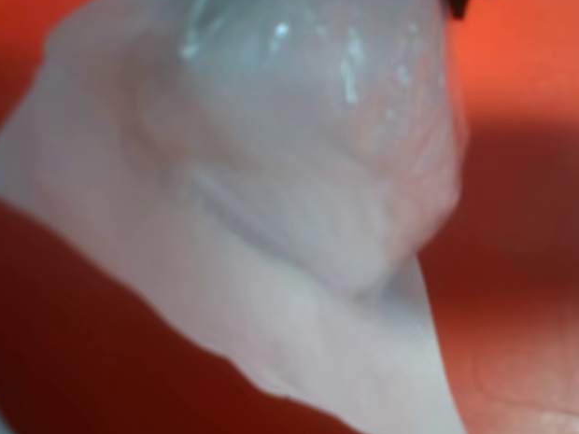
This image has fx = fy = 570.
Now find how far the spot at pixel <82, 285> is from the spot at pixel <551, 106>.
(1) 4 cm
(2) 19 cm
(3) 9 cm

3

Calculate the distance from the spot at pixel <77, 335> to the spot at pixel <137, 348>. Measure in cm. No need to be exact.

1 cm.

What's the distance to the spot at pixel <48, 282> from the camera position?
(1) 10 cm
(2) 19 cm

1

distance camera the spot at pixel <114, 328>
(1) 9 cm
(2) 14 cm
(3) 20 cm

1

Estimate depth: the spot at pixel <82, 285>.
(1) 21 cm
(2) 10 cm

2

